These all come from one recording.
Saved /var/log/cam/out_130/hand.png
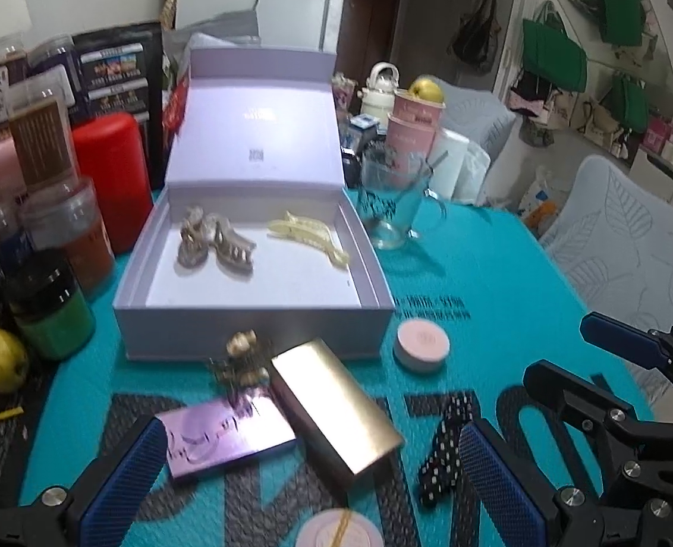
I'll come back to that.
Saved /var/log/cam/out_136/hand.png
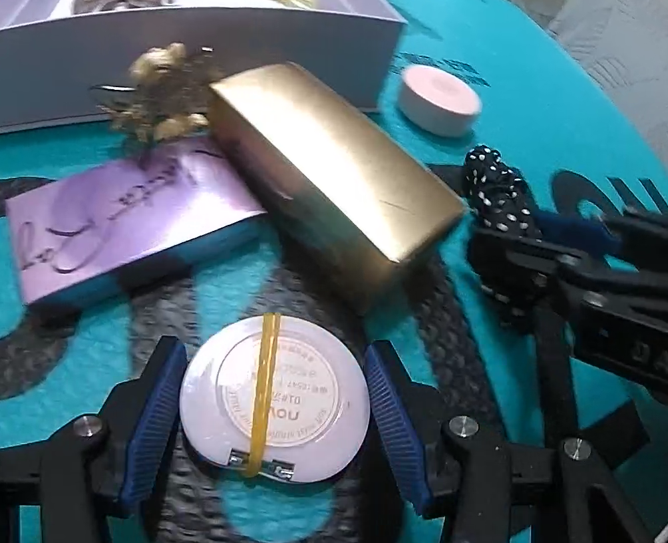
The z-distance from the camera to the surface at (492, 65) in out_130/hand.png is 181.4 cm.
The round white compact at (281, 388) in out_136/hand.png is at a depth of 10.9 cm.
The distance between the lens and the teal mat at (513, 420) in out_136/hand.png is 13.9 cm.
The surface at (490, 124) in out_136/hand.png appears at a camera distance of 24.9 cm.
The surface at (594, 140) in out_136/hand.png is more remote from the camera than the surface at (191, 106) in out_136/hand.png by 14.8 cm.
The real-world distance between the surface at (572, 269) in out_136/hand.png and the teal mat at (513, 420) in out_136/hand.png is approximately 6.2 cm.
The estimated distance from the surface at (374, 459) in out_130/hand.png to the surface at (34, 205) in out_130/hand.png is 35.4 cm.
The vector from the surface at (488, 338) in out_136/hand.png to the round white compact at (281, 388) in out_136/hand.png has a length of 9.0 cm.
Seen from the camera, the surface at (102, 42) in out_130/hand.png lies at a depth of 32.6 cm.
